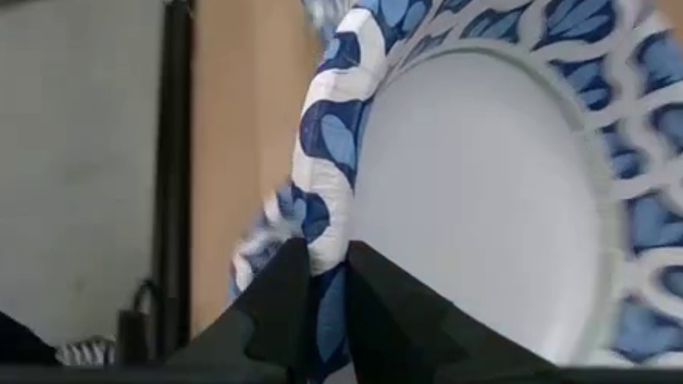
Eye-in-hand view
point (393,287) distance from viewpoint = 8 centimetres
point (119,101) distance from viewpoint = 124 centimetres
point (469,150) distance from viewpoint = 15 centimetres
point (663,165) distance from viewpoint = 16 centimetres
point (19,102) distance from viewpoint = 128 centimetres
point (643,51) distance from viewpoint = 16 centimetres
